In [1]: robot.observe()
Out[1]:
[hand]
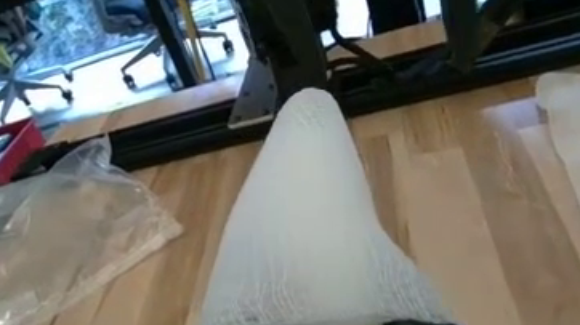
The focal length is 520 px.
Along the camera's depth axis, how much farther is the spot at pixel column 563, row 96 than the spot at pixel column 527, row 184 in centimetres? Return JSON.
{"estimate_cm": 7}
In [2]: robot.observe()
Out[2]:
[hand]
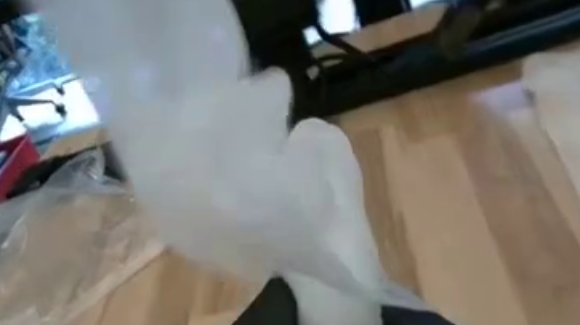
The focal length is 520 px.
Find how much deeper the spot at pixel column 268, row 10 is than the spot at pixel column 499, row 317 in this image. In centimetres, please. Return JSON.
{"estimate_cm": 16}
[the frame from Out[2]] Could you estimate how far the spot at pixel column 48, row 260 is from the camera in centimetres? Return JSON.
{"estimate_cm": 48}
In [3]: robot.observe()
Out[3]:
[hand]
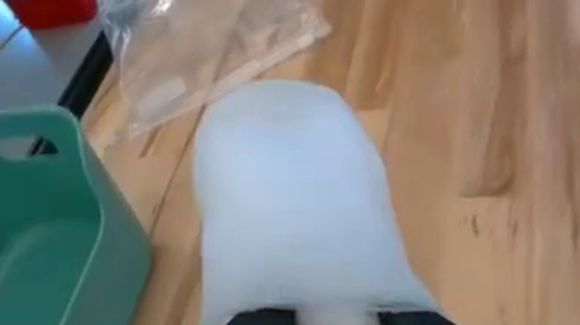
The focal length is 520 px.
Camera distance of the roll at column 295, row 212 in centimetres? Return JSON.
{"estimate_cm": 11}
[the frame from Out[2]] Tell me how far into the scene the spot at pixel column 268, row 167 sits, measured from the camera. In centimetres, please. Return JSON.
{"estimate_cm": 12}
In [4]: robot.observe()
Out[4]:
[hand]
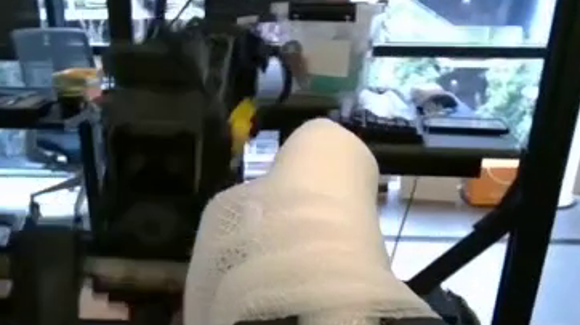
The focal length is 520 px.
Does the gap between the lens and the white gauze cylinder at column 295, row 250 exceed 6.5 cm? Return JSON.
{"estimate": true}
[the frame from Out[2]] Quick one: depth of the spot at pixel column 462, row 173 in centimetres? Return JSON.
{"estimate_cm": 40}
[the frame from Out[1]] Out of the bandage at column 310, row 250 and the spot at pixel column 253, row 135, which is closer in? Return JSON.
{"estimate": "bandage at column 310, row 250"}
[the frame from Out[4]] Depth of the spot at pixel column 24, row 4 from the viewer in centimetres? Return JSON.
{"estimate_cm": 288}
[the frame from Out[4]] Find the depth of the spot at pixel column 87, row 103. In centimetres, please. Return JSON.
{"estimate_cm": 188}
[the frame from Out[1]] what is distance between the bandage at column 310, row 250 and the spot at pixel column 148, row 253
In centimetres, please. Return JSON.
{"estimate_cm": 37}
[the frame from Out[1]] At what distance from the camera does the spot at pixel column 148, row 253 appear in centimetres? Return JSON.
{"estimate_cm": 45}
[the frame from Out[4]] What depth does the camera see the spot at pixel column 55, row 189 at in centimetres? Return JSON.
{"estimate_cm": 290}
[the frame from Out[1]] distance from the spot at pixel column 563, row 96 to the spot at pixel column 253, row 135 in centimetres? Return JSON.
{"estimate_cm": 28}
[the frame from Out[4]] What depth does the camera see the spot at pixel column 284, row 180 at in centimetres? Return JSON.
{"estimate_cm": 12}
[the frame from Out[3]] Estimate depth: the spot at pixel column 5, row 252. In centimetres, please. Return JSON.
{"estimate_cm": 41}
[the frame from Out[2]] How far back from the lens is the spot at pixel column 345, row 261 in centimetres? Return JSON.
{"estimate_cm": 10}
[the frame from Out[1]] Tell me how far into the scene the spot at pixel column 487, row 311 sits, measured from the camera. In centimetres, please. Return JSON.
{"estimate_cm": 30}
